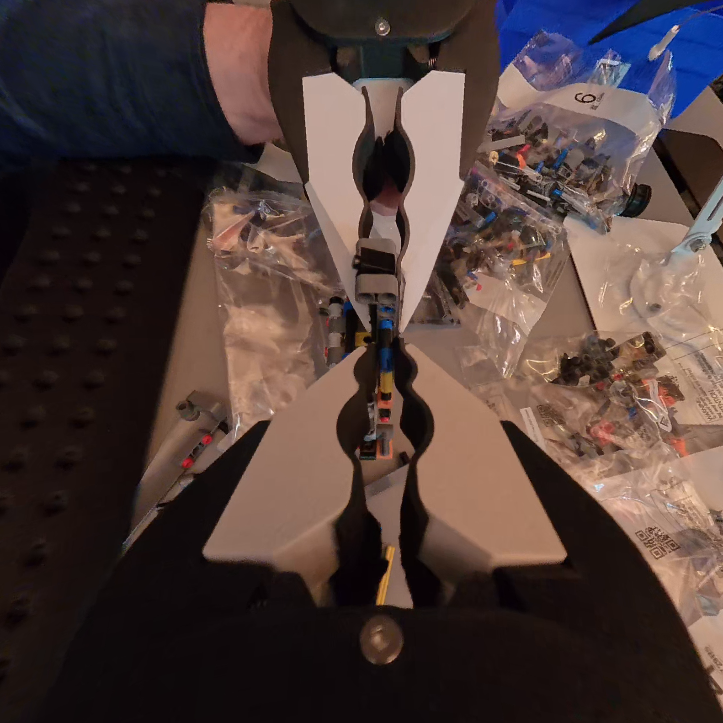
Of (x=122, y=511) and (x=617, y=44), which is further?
(x=617, y=44)

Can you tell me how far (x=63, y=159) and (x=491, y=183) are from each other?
0.336 meters

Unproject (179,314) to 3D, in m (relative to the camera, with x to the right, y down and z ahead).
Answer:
(-0.124, -0.031, 0.264)

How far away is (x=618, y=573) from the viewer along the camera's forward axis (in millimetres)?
56

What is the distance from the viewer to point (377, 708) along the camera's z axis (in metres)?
0.041

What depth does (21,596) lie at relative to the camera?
0.536ft

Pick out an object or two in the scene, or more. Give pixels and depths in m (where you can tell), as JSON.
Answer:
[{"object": "lego assembly", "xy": [383, 387]}, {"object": "black perforated board", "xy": [65, 373], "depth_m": 0.216}]

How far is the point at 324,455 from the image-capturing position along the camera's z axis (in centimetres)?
8.3

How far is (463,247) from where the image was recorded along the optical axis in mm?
301

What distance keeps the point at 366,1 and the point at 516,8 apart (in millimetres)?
389

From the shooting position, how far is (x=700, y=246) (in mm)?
333

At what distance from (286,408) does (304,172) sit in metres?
0.103

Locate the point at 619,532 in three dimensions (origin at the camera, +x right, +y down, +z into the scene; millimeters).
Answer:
(48, 32, 63)

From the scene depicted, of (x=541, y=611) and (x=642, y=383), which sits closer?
(x=541, y=611)

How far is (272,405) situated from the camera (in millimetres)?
235

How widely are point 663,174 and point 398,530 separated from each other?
0.512 m

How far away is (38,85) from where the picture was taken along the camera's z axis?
0.245m

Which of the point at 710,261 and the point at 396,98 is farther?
the point at 710,261
